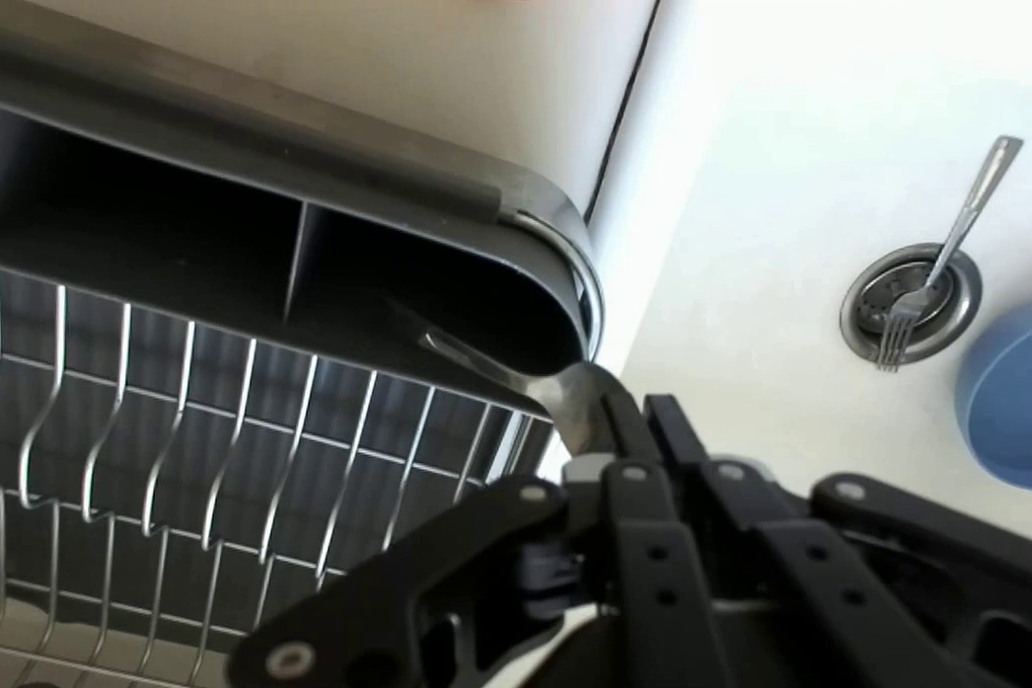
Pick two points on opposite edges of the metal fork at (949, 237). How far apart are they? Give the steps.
Actual size ≈ 20.2 cm
Endpoints: (878, 367), (1006, 136)
Apparent size = √((1006 − 878)² + (367 − 136)²) = 264 px
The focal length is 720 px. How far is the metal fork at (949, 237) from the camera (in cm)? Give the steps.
Depth = focal length × actual size ÷ apparent size = 720 × 20.2 ÷ 264 = 55.1 cm
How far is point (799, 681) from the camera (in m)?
0.08
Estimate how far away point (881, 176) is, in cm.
55.1
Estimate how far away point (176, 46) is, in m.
0.34
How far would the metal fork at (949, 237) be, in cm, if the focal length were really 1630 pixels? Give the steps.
Depth = focal length × actual size ÷ apparent size = 1630 × 20.2 ÷ 264 = 124.7 cm
